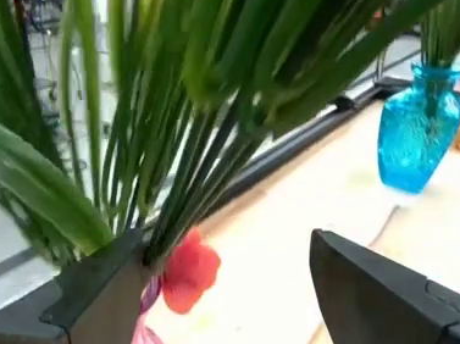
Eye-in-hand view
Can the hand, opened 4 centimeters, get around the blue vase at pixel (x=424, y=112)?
No
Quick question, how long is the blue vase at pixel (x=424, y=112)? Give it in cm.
12.6 centimeters
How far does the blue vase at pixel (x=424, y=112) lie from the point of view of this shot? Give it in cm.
37.7 centimeters
